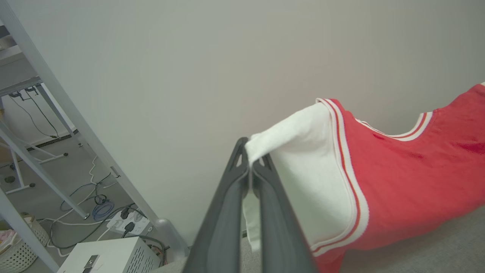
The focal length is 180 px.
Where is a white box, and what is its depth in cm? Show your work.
Position in the image: (127, 256)
Edges: (69, 254), (155, 254)
Size in pixels = 155 - 69 = 86 px
Physical size ≈ 27.8 cm
Distance from the camera = focal length × physical size / size in pixels = 180 × 27.8 / 86 = 58.2 cm
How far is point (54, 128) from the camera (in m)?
2.15
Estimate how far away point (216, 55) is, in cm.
34.3
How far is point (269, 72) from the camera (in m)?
0.37
